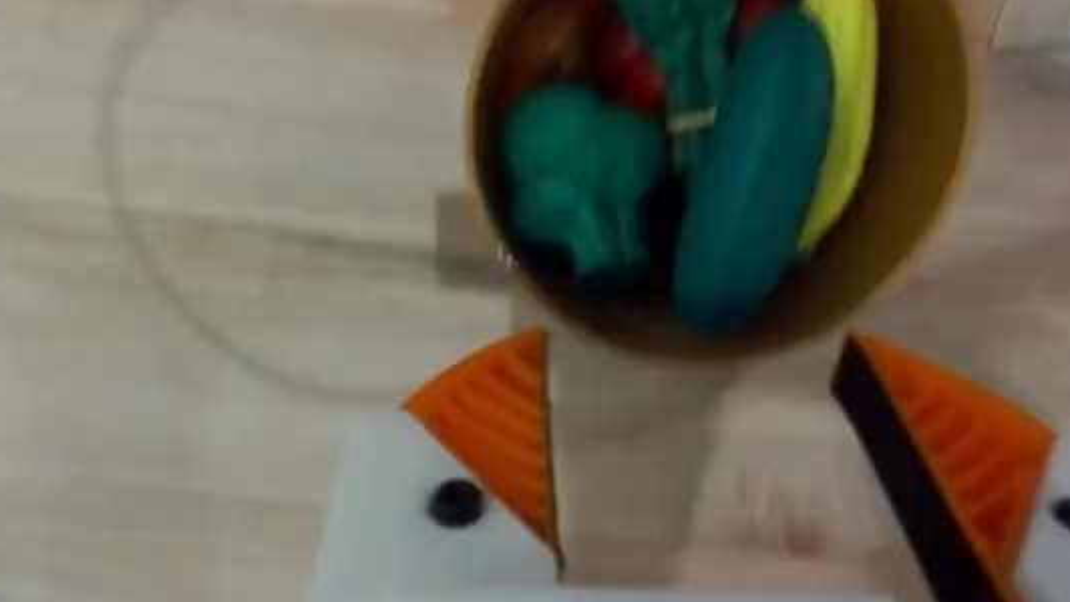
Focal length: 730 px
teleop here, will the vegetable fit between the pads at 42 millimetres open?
yes
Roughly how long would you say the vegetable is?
87 millimetres
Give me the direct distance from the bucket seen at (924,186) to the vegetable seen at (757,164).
64 millimetres
